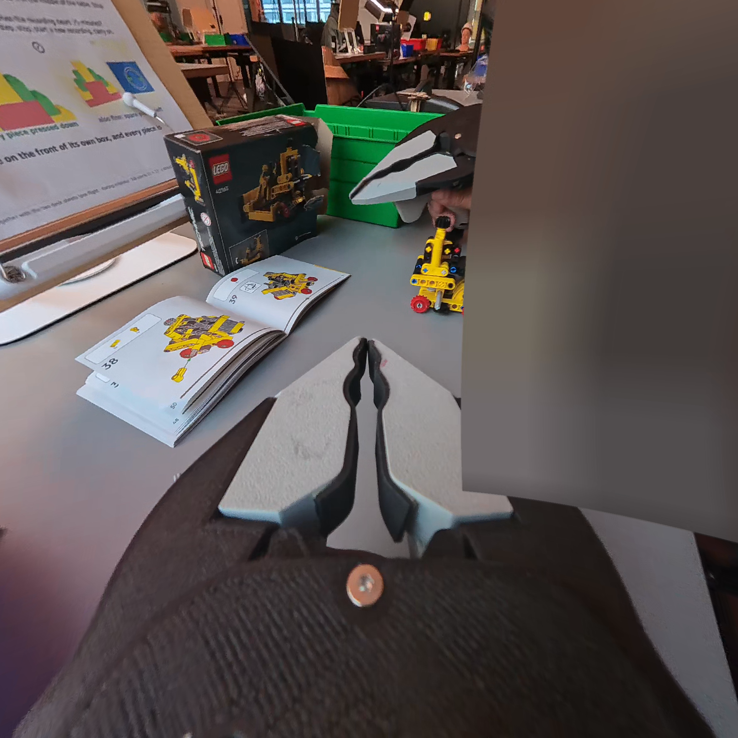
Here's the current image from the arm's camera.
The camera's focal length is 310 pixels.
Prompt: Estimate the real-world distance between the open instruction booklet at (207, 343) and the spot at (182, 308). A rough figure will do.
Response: The direct distance between the open instruction booklet at (207, 343) and the spot at (182, 308) works out to 2 inches.

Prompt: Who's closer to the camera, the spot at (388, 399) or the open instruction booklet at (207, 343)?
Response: The spot at (388, 399) and the open instruction booklet at (207, 343) differ in depth, and the closer of them is the spot at (388, 399).

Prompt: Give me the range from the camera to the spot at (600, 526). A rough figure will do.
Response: The scene depth at the spot at (600, 526) is 7 inches.

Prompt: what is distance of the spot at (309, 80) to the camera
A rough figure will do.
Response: From where the picture was taken, the spot at (309, 80) is about 32 inches away.

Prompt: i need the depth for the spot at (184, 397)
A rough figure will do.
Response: The spot at (184, 397) has a depth from the camera of 8 inches.

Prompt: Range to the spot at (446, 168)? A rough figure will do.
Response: The range from the camera to the spot at (446, 168) is 11 inches.

